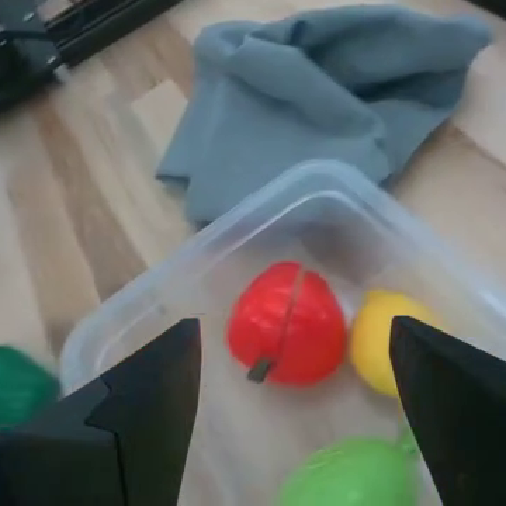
In the picture, if the red fruit at (287, 321) slid a little to the right, would the sideways gap between the red fruit at (287, 321) and the yellow lemon widen?
1. yes
2. no
2
If the yellow lemon is dragged toward the red fruit at (287, 321), which side of the yellow lemon trails, left or right?
1. right
2. left
1
